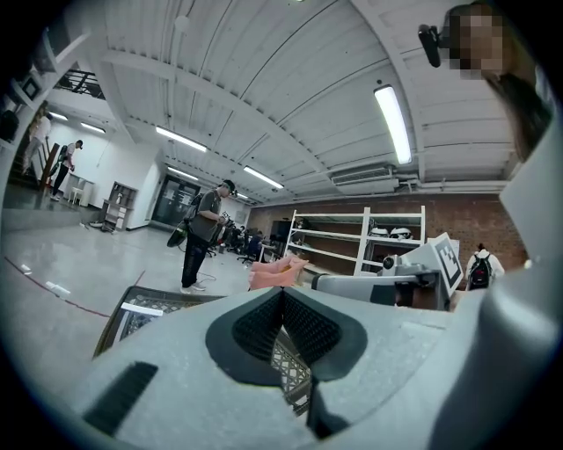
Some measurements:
The distance between the lens and pixel 300,170 is 3.43 m.
Between pixel 355,169 and pixel 384,137, the one that comes first in depth is pixel 384,137.
Pixel 186,158 has a depth from the camera of 4.00 m.
Pixel 316,233 is at a depth of 3.24 m.
The distance from the camera to pixel 352,268 comes out to 2.82 m.
The real-world distance between pixel 229,280 and pixel 300,170 is approximately 3.22 m.
